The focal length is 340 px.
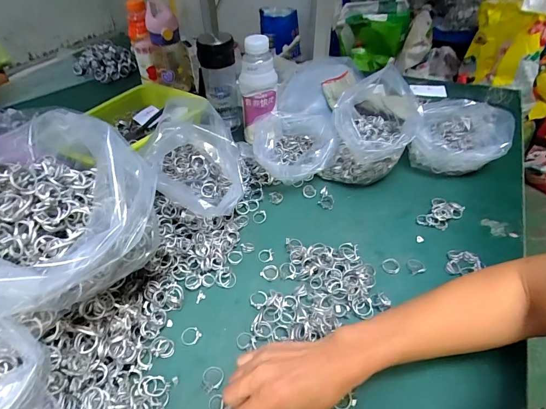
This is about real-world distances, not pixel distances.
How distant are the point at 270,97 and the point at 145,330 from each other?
429 mm

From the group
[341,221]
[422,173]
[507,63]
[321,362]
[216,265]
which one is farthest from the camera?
[507,63]

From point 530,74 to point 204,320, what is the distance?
162.9 cm

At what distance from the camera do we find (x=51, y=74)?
965mm

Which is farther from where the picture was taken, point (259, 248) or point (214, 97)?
point (214, 97)

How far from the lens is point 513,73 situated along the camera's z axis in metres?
1.450

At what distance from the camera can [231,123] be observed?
29.03 inches

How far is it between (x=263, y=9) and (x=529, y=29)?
1.354m

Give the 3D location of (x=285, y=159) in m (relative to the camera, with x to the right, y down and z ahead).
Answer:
(0.021, -0.080, 0.611)

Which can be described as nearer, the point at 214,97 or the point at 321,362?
the point at 321,362

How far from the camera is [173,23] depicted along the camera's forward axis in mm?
717

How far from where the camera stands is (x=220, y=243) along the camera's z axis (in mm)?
480

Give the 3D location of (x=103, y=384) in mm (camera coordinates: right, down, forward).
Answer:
(-171, 182, 334)

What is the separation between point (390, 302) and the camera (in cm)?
42.1

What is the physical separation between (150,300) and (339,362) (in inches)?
9.51

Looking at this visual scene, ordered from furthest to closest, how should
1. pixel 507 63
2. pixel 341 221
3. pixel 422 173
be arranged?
pixel 507 63
pixel 422 173
pixel 341 221

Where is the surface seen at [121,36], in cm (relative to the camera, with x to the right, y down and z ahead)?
(-52.4, -58.0, 114.5)

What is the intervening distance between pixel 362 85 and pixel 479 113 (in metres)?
0.270

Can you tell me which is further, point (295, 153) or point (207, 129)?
point (295, 153)

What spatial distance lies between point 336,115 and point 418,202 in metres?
0.192

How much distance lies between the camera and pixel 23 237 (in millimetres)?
269

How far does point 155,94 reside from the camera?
711mm

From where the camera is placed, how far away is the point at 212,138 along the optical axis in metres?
0.510
